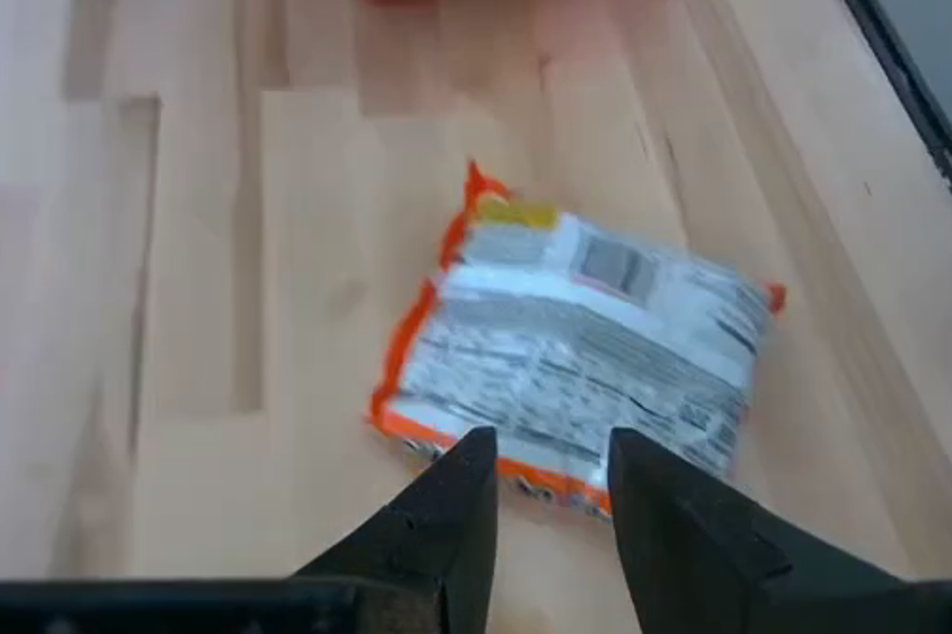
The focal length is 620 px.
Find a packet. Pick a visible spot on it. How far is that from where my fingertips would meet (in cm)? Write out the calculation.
Where the fingertips would meet: at (556, 453), depth ≈ 11.0 cm
Packet: at (580, 332), depth ≈ 20.0 cm
Ahead = object depth − fingertip depth = 20.0 − 11.0 = 9.0 cm
Right of the fingertips ≈ 1.6 cm
Down from the fingertips ≈ -2.4 cm
Straight-line distance = √(ahead² + right² + down²) = √(9.0² + 1.6² + (-2.4)²) = 9.5 cm
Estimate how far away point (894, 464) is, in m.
0.231
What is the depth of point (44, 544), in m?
0.196
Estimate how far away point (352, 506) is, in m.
0.209
